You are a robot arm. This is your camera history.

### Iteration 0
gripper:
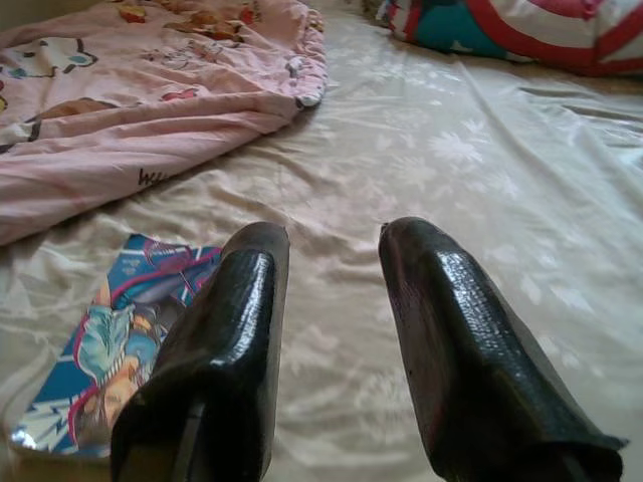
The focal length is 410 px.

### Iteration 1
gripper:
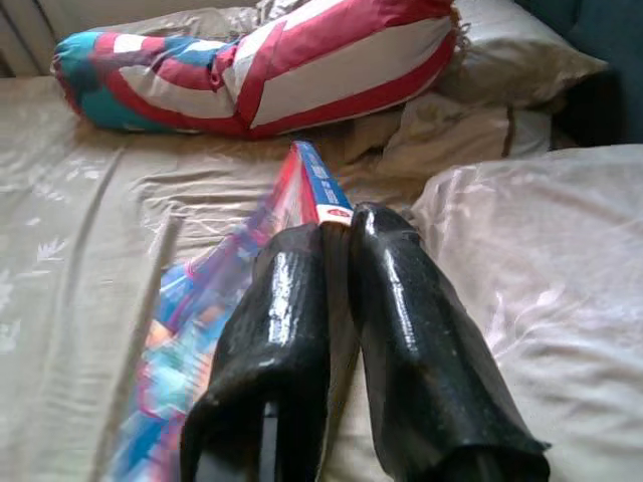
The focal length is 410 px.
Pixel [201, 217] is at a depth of 68 cm.
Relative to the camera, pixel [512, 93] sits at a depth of 72 cm.
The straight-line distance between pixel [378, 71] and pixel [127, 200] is 49 cm.
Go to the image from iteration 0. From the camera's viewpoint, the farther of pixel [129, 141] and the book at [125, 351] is pixel [129, 141].
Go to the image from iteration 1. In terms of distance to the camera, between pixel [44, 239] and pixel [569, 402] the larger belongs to pixel [44, 239].
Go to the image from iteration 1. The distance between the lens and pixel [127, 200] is 73 cm.
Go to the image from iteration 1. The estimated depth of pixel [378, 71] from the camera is 64 cm.
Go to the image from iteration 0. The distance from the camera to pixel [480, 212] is 52 cm.
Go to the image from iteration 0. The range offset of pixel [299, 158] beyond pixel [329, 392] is 26 cm.
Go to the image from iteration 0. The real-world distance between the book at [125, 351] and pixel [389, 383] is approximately 22 cm.
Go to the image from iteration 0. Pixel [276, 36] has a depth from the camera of 92 cm.
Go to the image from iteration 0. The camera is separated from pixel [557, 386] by 6 cm.
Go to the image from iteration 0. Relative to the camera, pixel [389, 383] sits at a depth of 34 cm.
